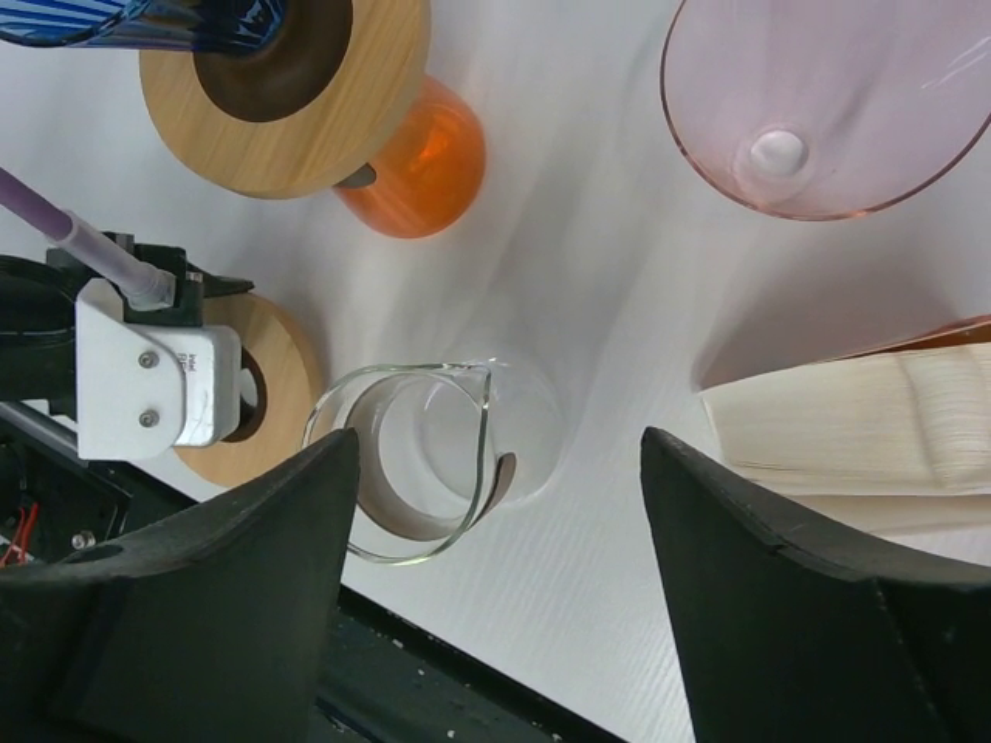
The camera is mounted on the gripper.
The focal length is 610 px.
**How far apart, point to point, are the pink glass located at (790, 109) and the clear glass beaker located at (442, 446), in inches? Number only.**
10.2

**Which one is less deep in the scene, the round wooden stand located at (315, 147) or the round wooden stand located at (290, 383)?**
round wooden stand located at (315, 147)

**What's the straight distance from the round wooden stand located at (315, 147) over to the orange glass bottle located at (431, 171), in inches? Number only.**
3.8

